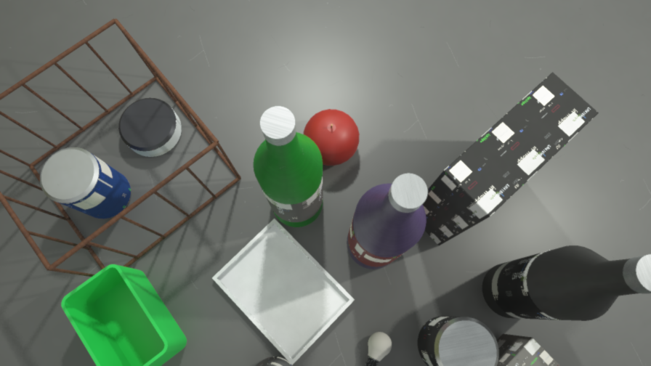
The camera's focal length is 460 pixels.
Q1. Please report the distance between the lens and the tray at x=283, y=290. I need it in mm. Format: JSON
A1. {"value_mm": 652}

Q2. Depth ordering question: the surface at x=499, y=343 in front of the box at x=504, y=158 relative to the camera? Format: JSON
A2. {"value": false}

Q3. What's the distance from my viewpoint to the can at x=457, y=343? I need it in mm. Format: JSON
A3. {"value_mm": 532}

